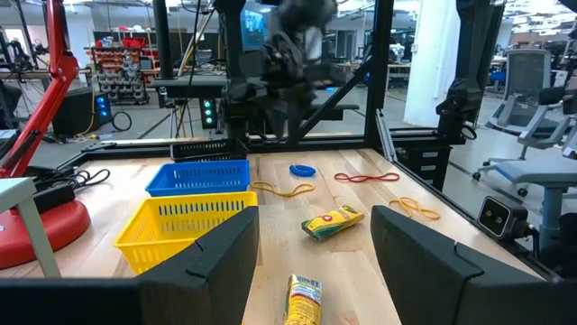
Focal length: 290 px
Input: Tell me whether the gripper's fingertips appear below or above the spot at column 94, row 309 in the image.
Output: Above.
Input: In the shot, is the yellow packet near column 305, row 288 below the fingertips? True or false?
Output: True.
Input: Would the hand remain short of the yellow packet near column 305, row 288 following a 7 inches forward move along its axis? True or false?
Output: False.
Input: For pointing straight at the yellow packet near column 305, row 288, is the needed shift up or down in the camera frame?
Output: down
